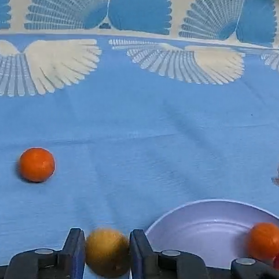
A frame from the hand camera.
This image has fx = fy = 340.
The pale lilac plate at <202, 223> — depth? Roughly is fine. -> roughly 33 centimetres
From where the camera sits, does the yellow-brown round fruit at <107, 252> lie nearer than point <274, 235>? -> yep
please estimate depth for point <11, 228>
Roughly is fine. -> roughly 30 centimetres
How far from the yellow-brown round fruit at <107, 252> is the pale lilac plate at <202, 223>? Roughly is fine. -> roughly 21 centimetres
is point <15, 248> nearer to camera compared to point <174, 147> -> yep
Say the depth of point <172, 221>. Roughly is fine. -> roughly 31 centimetres
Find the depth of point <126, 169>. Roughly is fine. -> roughly 39 centimetres
